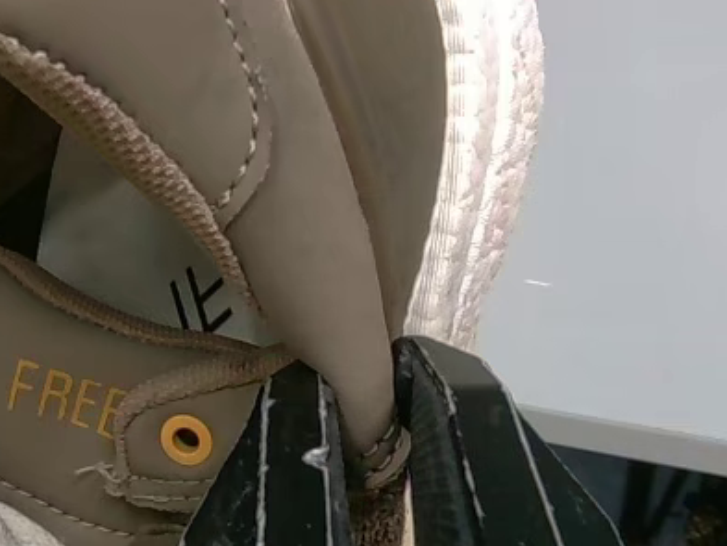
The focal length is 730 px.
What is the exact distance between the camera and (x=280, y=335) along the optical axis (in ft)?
0.274

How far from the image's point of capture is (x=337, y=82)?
90 millimetres

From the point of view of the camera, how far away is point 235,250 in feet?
0.253

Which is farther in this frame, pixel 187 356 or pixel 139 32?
pixel 187 356

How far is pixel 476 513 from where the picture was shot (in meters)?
0.067

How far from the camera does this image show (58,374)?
0.119 metres

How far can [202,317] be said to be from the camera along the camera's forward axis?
13.2cm

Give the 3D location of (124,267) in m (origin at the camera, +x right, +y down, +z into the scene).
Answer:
(-0.046, -0.001, 0.134)

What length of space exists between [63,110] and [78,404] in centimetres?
6.6

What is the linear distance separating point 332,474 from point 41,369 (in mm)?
72

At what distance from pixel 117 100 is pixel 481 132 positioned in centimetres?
5.9

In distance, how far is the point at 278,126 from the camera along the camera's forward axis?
0.250 ft

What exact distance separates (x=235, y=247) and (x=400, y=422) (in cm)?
3.2

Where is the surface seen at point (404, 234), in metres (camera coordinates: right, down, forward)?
(0.005, -0.005, 0.098)

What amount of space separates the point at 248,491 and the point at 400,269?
4.1cm

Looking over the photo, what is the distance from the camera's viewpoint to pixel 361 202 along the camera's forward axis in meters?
0.093

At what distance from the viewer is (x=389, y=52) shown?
99 millimetres

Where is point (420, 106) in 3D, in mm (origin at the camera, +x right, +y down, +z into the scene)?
(8, -23, 101)

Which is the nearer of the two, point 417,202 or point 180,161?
point 180,161

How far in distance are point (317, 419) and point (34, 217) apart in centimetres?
8.6
